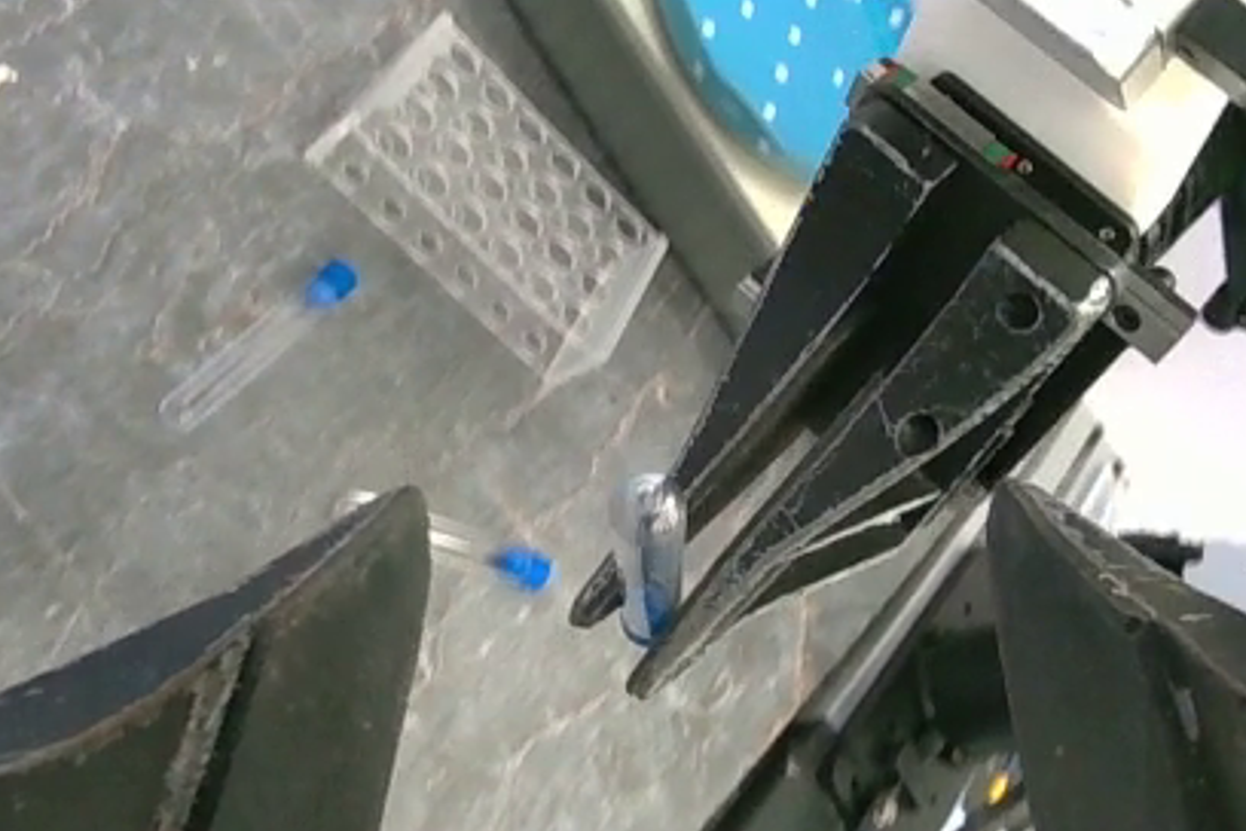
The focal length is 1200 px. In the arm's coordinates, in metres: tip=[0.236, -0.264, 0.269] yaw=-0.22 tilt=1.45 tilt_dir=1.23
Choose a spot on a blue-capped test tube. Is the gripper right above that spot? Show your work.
Blue-capped test tube: pixel (270, 337)
Spot straight below the gripper: (36, 783)
Gap right in the picture ≈ 0.035 m
Gap up in the picture ≈ 0.148 m
Picture right, in the arm's axes = (cos(yaw), sin(yaw)) = (cos(-0.22), sin(-0.22)) = (0.976, -0.218)
Picture up, in the arm's axes = (-sin(yaw), cos(yaw)) = (0.218, 0.976)
Move = gap right × picture right + gap up × picture up = 0.035 × (0.976, -0.218) + 0.148 × (0.218, 0.976) = (0.066, 0.137) m
Target = tip + move = (0.236, -0.264) + (0.066, 0.137) = (0.302, -0.127) m
Length of the move = √(0.066² + 0.137²) = 0.152 m
Lined up (within 0.02 m)? 0.152 ≥ 0.02, so no
